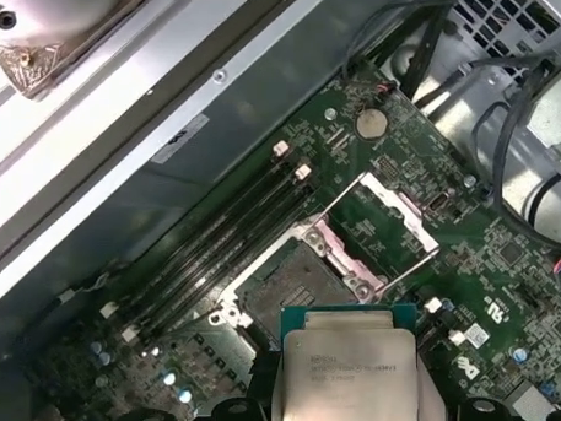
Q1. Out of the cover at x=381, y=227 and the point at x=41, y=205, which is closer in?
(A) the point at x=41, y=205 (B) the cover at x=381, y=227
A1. (A) the point at x=41, y=205

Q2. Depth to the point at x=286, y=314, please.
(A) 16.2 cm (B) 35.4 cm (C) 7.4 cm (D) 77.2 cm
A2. (A) 16.2 cm

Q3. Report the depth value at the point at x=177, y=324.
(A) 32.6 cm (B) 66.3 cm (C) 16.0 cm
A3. (A) 32.6 cm

